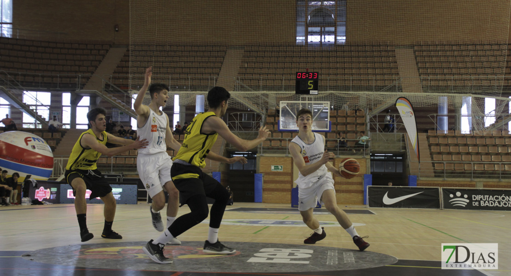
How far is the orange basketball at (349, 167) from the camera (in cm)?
554.7
